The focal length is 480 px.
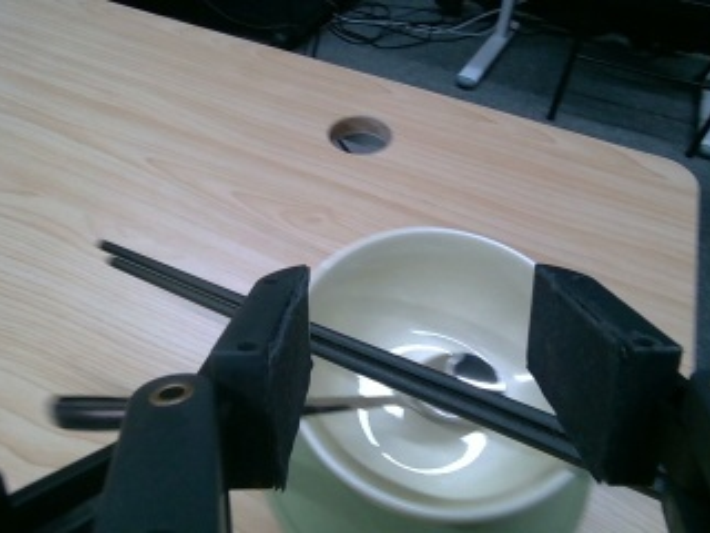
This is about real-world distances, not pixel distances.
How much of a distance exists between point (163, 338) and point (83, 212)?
12.0 centimetres

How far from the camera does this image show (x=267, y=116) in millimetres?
389

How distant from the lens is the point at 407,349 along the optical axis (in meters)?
0.237

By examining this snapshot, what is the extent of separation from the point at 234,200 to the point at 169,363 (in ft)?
0.398

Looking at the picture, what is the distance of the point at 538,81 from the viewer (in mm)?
1645

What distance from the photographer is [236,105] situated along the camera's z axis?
15.70 inches

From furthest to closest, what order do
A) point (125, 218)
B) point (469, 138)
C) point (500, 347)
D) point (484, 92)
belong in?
point (484, 92)
point (469, 138)
point (125, 218)
point (500, 347)

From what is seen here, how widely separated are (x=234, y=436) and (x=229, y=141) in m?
0.331

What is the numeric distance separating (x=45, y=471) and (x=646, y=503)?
26.8 centimetres

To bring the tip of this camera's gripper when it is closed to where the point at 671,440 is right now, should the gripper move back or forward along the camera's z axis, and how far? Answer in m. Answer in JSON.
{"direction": "back", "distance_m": 0.047}

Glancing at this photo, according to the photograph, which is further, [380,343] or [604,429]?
[380,343]

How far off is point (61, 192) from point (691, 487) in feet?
1.218

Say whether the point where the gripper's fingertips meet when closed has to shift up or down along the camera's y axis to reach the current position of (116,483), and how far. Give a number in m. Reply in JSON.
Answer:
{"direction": "down", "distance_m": 0.016}

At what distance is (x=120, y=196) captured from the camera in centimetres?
33.0

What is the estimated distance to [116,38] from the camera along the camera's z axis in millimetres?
463

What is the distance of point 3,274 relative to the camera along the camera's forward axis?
288mm

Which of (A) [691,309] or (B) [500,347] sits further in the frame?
(A) [691,309]

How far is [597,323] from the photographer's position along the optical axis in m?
0.074

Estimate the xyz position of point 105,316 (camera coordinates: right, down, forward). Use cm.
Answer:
(-13.7, 2.7, 27.1)

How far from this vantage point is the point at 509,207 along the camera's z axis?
12.93 inches

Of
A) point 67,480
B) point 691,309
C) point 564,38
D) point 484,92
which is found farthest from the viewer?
point 564,38

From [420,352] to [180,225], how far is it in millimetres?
177

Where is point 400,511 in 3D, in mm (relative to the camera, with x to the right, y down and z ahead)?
(14, 74, 145)

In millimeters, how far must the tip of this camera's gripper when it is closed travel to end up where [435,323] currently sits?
129

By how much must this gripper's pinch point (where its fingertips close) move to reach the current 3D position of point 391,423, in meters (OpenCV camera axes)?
(0.002, 0.065, 0.107)

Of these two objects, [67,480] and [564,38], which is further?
[564,38]

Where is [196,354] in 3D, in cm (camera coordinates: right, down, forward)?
(-8.3, 4.6, 25.6)
